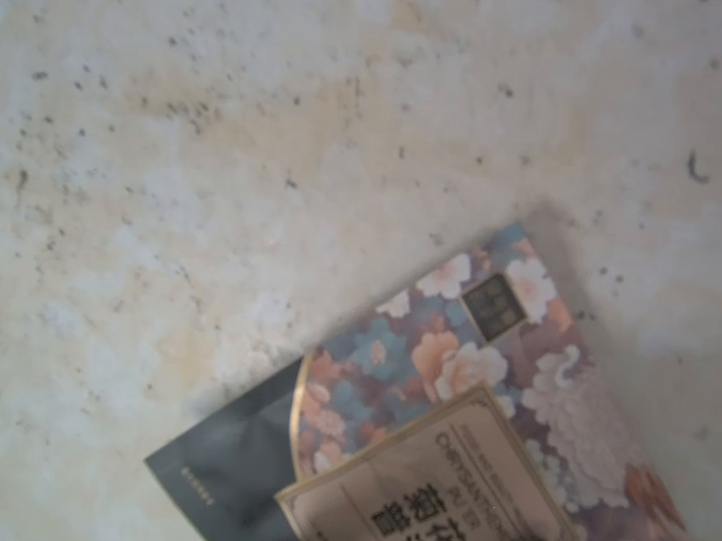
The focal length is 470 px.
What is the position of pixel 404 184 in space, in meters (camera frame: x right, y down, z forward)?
(0.009, -0.015, 0.088)

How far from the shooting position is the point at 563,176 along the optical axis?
0.078 meters

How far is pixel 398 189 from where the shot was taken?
88mm

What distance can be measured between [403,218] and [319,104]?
0.085ft

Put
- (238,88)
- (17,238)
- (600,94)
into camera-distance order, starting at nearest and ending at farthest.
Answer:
(600,94)
(238,88)
(17,238)

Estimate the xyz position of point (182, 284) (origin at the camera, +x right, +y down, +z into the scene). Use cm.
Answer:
(-3.8, 0.3, 10.6)

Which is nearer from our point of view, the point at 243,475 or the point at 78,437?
the point at 243,475

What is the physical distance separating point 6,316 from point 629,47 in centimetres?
14.7

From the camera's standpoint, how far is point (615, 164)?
75mm

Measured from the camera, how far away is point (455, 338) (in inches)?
3.24

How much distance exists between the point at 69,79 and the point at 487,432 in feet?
0.364

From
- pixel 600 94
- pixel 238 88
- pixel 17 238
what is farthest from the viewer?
pixel 17 238

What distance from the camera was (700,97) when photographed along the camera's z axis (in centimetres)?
7.0

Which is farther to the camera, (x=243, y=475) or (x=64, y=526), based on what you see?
(x=64, y=526)

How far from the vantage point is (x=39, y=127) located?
0.114 meters

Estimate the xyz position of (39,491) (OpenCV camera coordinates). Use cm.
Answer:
(-8.2, 5.3, 12.9)

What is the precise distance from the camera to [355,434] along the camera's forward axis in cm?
8.9

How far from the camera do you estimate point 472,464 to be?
0.271 feet

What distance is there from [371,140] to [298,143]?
1.5 centimetres

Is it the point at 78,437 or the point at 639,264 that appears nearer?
the point at 639,264

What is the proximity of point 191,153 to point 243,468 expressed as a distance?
61mm

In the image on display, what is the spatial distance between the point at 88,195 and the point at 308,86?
57 mm

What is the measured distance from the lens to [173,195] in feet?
0.341
